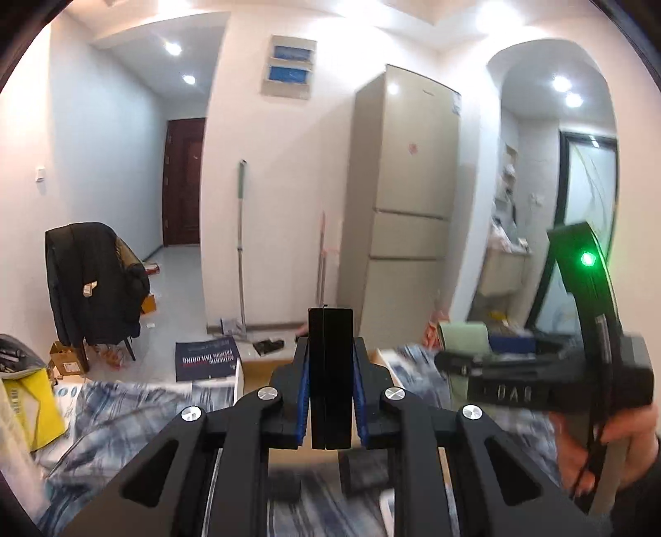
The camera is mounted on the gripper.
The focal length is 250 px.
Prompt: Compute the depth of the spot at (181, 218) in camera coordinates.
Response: The spot at (181, 218) sits about 357.4 cm away.

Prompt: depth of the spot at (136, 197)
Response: 244.7 cm.

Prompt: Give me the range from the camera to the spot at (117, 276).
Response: About 95.0 cm from the camera.

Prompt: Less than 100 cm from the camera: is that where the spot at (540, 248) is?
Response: no

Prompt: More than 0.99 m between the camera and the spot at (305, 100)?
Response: yes

